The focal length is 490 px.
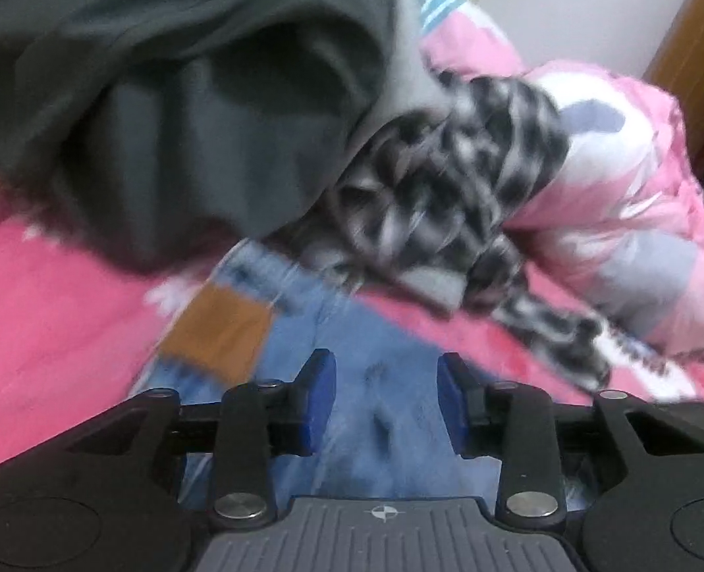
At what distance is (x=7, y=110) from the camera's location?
0.227 m

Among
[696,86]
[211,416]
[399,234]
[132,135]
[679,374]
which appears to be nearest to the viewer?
[211,416]

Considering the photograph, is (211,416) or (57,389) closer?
(211,416)

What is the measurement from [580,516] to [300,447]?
57 millimetres

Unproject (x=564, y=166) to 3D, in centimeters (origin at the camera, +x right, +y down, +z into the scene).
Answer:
(26.4, -14.8, 56.4)

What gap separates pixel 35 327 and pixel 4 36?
16.9 centimetres

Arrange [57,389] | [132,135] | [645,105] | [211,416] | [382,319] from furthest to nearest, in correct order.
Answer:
[645,105] → [382,319] → [132,135] → [57,389] → [211,416]

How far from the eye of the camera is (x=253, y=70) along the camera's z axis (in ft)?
0.910

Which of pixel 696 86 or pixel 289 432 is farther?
pixel 696 86

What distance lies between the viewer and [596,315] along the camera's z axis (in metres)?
0.627

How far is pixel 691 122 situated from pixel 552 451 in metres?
2.927

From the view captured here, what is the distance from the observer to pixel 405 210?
1.266 feet

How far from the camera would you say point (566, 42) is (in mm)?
2234

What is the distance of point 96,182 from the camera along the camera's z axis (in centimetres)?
24.3

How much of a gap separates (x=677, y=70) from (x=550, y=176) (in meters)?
2.189

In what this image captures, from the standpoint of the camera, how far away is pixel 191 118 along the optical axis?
0.252m

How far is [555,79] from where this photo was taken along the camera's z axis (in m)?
0.588

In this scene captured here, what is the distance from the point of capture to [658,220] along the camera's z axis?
2.293 feet

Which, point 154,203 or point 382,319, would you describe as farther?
point 382,319

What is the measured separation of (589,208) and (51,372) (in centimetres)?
64.3

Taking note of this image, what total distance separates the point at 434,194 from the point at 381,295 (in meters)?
0.097

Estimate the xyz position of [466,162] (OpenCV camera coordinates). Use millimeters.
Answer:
(106, -115, 440)

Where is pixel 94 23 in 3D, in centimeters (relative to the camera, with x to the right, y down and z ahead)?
(-13.7, -13.2, 20.5)
